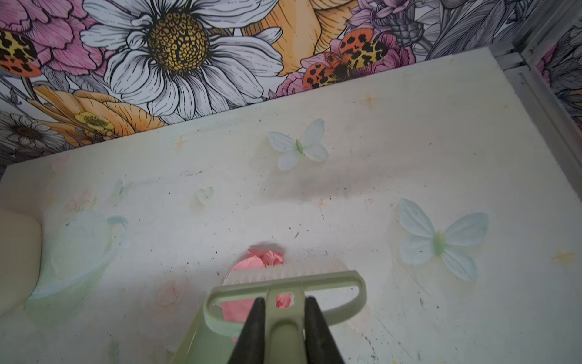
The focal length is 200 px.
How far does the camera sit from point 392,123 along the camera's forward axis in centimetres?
33.4

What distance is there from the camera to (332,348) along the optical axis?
0.198ft

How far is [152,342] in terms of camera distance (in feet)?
0.995

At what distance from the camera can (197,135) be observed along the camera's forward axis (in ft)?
1.378

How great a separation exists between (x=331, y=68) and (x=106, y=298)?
0.548m

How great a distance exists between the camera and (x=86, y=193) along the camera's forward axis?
1.429ft

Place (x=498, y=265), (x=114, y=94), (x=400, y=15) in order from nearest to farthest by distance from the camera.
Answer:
1. (x=498, y=265)
2. (x=400, y=15)
3. (x=114, y=94)

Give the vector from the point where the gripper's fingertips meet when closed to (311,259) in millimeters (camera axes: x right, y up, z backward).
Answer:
(38, -39, -198)

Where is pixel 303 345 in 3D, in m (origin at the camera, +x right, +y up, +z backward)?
(0.006, -0.047, -0.066)

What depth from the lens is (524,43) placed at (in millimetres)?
346

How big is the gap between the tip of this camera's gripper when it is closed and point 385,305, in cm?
22.1

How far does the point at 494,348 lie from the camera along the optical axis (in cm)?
22.1

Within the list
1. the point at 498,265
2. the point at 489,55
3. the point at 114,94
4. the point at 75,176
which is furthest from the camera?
the point at 75,176

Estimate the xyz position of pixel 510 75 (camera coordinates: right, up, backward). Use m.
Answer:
(0.369, 0.180, -0.334)

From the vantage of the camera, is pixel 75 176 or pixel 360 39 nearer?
pixel 360 39

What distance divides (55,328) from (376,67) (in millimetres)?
717

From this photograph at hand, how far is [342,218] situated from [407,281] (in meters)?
0.108

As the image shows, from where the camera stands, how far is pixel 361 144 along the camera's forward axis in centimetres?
33.4

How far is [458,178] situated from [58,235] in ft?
2.374

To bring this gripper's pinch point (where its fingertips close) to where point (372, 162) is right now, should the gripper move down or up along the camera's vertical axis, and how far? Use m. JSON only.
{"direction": "up", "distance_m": 0.094}

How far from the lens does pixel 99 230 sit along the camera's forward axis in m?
0.395

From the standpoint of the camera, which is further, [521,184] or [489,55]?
[489,55]

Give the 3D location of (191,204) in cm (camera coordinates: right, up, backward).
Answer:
(-17.0, -2.0, -36.8)

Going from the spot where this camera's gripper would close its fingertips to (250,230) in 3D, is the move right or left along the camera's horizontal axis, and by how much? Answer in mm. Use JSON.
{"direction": "left", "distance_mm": 55}

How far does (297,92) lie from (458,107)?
0.877 feet

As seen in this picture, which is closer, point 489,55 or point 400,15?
point 400,15
